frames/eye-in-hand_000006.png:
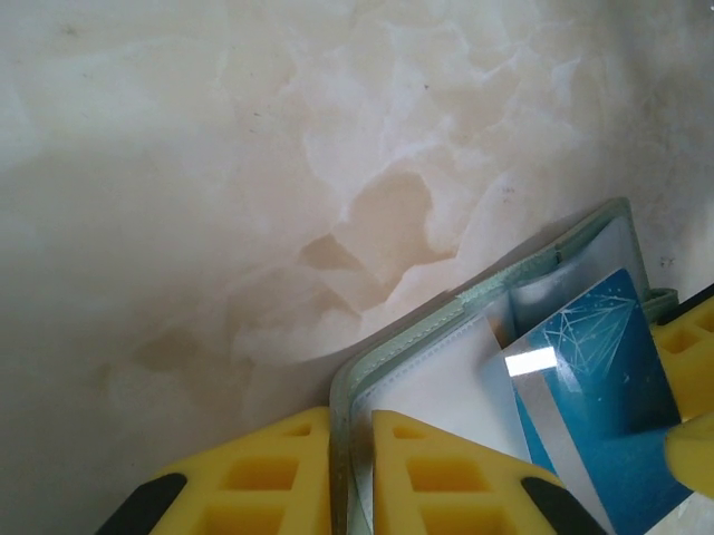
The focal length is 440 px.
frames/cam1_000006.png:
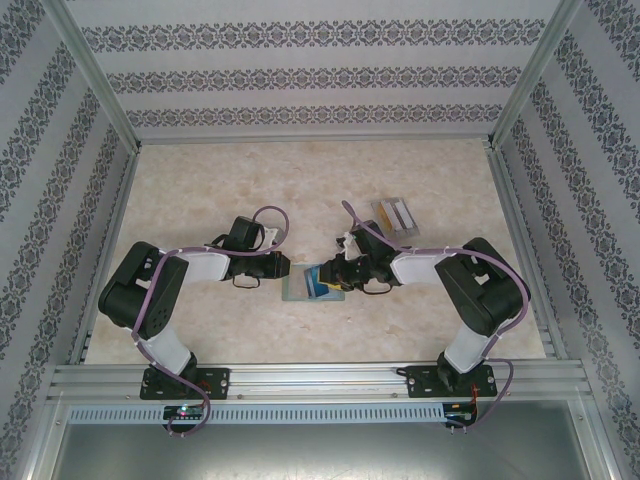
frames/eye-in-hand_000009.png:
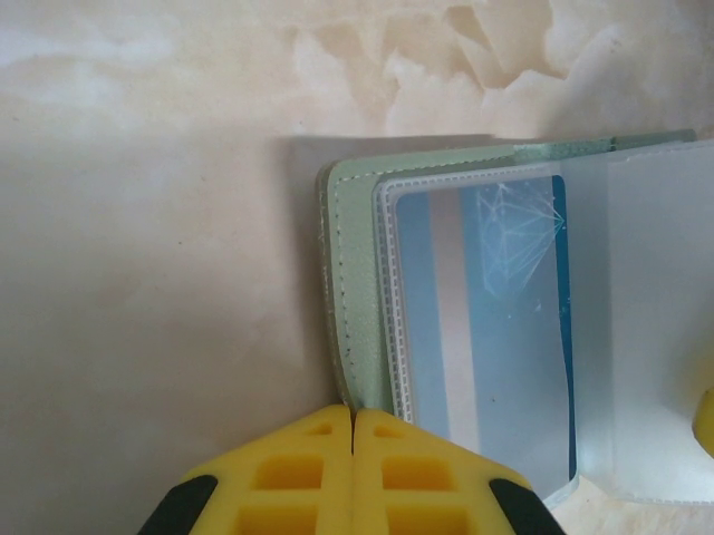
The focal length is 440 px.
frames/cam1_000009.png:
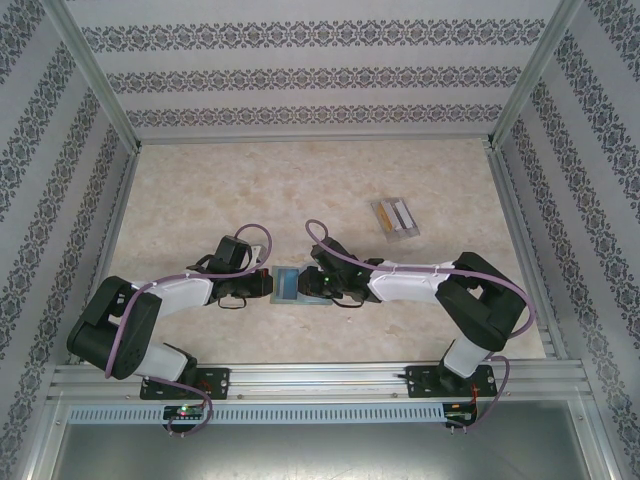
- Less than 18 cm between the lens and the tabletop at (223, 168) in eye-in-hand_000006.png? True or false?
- true
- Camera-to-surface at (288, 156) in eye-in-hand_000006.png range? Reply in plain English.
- Roughly 9.0 cm from the viewpoint.
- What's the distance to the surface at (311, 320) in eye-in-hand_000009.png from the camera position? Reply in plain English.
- Somewhere near 9.1 cm.
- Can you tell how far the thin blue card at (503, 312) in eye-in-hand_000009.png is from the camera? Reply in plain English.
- The camera is 10.4 cm from the thin blue card at (503, 312) in eye-in-hand_000009.png.
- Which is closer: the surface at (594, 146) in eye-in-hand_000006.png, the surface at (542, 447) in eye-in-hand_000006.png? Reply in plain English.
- The surface at (542, 447) in eye-in-hand_000006.png is closer.
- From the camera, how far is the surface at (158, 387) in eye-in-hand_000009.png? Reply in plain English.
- Roughly 7.6 cm from the viewpoint.
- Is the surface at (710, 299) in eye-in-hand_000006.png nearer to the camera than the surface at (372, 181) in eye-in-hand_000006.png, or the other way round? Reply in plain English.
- The surface at (372, 181) in eye-in-hand_000006.png, it seems.
